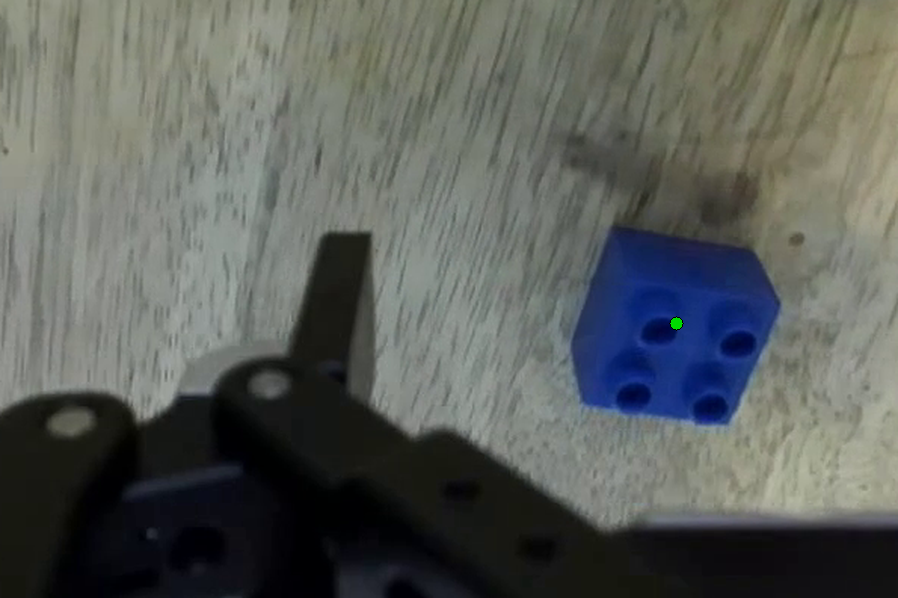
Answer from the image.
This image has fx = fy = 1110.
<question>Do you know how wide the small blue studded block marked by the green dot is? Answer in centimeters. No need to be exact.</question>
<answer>4cm</answer>
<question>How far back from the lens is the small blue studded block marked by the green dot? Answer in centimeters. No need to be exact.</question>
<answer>21cm</answer>
